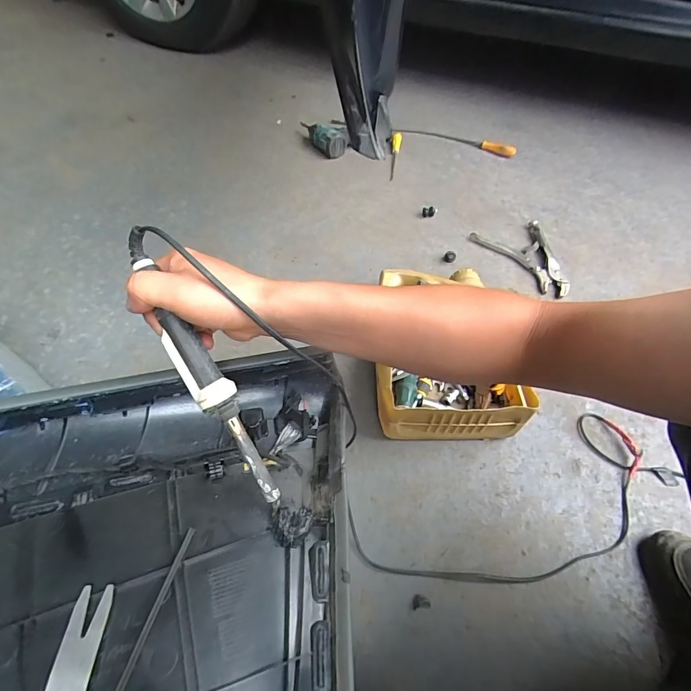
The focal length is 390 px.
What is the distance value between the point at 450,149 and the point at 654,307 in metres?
0.988

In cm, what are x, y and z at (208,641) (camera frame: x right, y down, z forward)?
(-9.0, 19.5, 26.0)

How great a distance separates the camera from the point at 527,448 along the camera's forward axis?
58.3 cm

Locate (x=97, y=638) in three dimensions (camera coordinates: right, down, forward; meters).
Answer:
(-0.157, 0.186, 0.250)

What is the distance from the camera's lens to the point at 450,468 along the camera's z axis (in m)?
0.559

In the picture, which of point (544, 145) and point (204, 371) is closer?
point (204, 371)

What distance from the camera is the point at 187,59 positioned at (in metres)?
1.427

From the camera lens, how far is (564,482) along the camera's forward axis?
55.7cm

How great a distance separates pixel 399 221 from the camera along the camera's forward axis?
2.914ft

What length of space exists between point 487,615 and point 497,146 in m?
1.123

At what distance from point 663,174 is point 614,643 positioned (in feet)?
3.959

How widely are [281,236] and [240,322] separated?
1.917 feet

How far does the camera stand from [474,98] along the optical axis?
1343mm

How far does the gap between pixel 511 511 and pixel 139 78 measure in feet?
5.260

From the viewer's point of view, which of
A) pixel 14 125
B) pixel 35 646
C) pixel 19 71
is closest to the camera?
pixel 35 646

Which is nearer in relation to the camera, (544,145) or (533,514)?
(533,514)

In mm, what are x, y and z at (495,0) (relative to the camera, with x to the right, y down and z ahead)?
(454, -1044, 1193)

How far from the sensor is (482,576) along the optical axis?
482 mm

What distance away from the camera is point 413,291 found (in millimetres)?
339

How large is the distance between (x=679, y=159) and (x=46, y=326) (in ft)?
5.534

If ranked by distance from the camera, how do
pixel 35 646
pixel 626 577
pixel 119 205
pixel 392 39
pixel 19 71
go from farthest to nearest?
pixel 19 71, pixel 119 205, pixel 626 577, pixel 392 39, pixel 35 646

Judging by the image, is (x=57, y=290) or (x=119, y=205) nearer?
(x=57, y=290)

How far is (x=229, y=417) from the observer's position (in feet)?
1.011
